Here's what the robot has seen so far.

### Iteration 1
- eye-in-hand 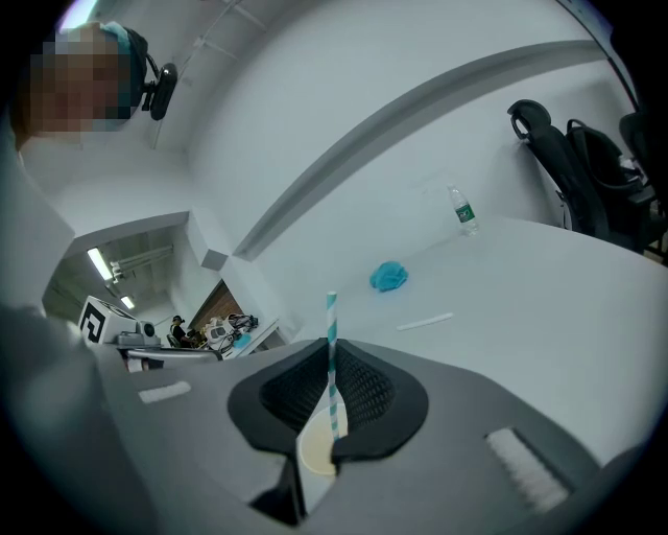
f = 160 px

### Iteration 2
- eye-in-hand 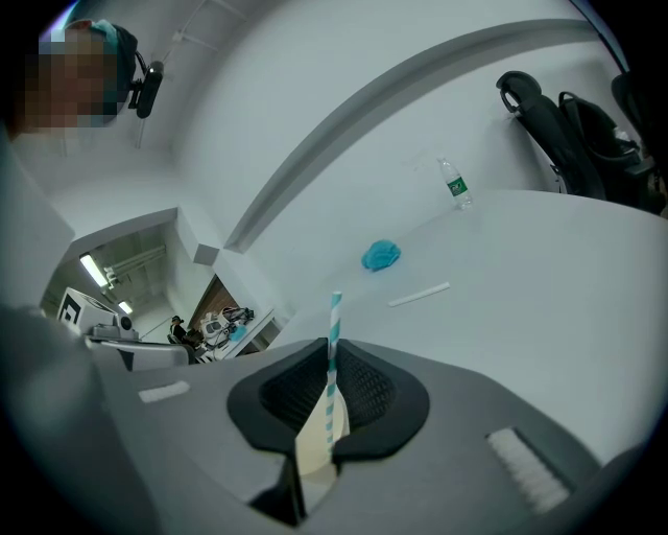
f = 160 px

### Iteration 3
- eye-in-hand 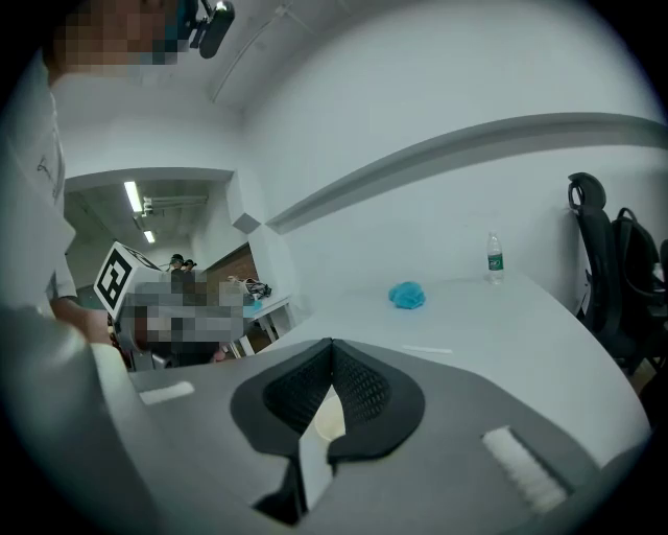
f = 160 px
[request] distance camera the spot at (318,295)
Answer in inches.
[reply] 57.3
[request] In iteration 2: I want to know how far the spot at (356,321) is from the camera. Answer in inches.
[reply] 13.8
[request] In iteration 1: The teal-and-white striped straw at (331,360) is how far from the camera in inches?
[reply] 3.9
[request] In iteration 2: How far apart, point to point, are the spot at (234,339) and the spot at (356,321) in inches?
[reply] 39.1
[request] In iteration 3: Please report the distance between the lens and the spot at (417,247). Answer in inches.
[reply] 35.3
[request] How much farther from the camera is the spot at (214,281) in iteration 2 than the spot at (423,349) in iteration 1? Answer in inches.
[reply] 64.8
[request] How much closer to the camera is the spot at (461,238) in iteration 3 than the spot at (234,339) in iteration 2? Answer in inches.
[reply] 6.4
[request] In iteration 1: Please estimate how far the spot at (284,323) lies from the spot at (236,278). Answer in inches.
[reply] 25.3
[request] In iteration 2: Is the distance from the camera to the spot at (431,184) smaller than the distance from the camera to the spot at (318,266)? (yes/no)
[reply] Yes
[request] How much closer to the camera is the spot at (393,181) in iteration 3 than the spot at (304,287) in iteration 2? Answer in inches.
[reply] 16.0
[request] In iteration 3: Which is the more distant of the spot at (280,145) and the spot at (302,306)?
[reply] spot at (302,306)
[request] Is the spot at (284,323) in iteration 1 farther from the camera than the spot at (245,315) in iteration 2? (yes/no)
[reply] Yes
